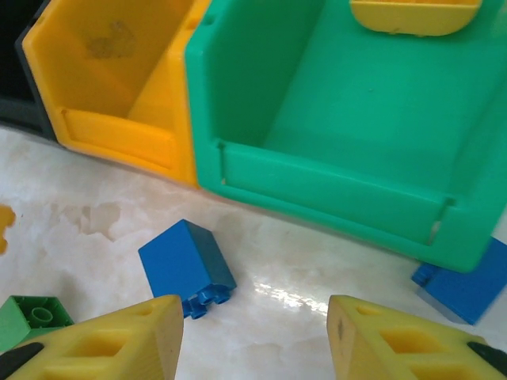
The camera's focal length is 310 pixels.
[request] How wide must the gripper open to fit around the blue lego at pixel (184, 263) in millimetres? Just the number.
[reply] 41
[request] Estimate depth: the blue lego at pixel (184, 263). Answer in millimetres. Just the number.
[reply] 156
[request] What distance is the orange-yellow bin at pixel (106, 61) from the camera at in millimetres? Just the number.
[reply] 214
